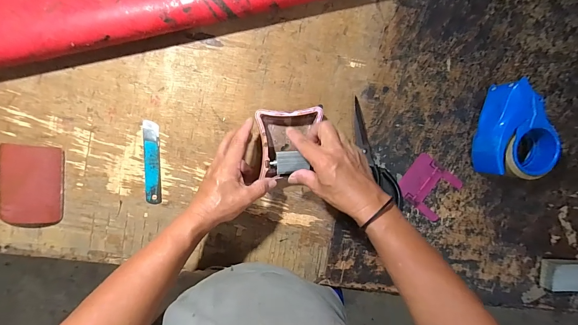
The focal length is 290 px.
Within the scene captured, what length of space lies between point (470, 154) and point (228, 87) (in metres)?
0.431

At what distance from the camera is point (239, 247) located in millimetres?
494

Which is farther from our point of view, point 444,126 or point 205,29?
point 444,126

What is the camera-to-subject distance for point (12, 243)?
1.482 ft

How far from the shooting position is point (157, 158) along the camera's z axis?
46.8 centimetres

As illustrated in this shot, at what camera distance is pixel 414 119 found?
50.9cm

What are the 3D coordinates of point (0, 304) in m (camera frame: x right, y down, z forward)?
(-1.161, 0.573, 1.186)

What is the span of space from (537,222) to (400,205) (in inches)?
10.30

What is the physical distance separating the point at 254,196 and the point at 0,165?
383 mm

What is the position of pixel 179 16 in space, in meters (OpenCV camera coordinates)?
(-0.152, -0.203, 0.410)

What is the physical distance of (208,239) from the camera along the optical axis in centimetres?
48.6

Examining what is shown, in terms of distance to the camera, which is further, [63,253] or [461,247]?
[461,247]

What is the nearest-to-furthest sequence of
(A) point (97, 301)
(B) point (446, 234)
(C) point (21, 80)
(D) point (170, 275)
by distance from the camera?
1. (A) point (97, 301)
2. (D) point (170, 275)
3. (C) point (21, 80)
4. (B) point (446, 234)

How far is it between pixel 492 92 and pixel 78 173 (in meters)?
0.684

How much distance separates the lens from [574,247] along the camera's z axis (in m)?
0.549

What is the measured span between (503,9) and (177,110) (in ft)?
1.863

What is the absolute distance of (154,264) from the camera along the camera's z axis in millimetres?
333

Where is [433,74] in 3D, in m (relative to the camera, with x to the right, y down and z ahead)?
(0.244, -0.149, 0.500)

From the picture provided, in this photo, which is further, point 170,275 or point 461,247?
point 461,247

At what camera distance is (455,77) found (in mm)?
504

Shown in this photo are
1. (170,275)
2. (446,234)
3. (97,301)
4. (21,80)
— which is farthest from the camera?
(446,234)

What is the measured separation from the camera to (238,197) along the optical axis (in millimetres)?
397

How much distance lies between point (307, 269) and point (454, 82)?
0.408 metres
